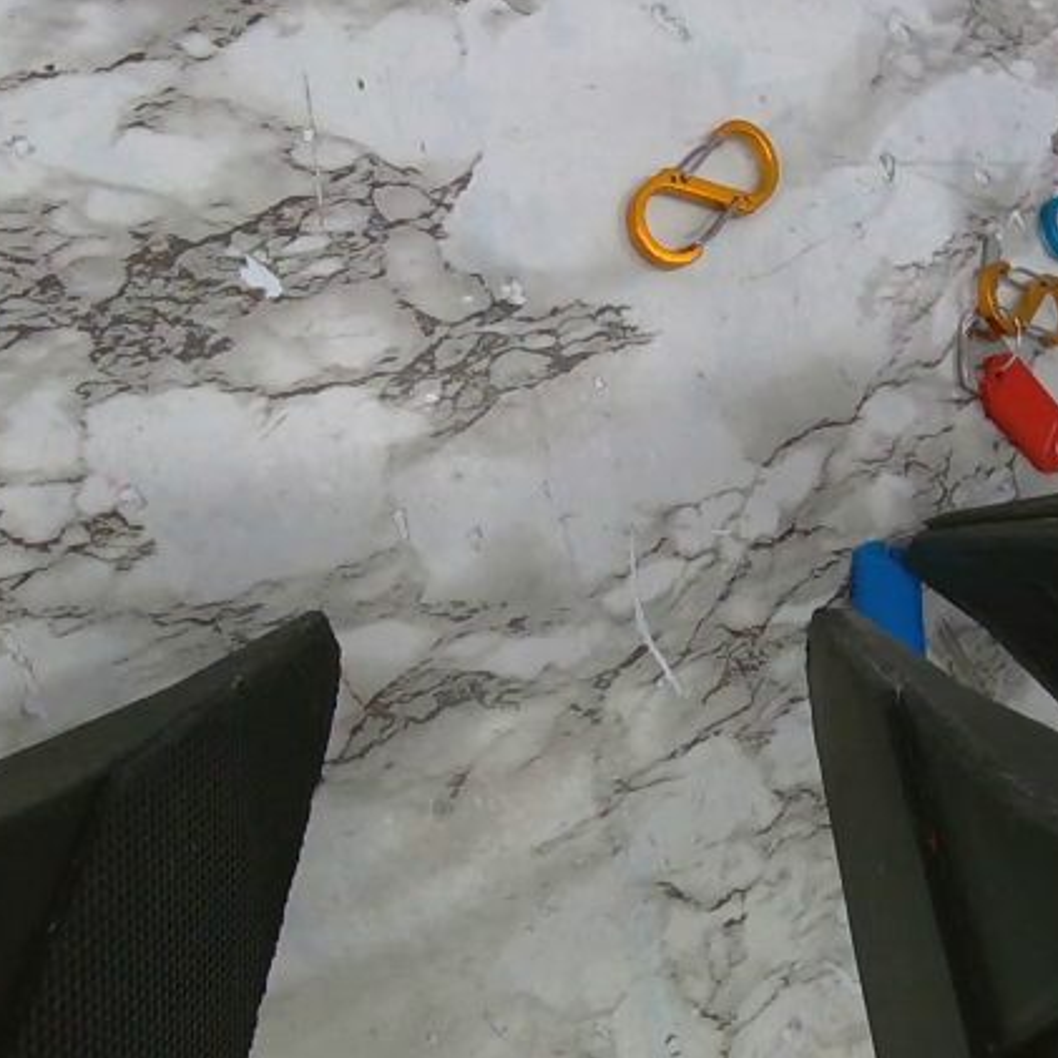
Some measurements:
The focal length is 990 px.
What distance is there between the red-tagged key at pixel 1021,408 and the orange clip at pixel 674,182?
About 137 mm, straight-line.

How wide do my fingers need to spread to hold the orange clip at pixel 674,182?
19 mm, roughly.

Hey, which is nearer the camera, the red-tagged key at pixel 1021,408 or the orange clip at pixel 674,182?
That's the orange clip.

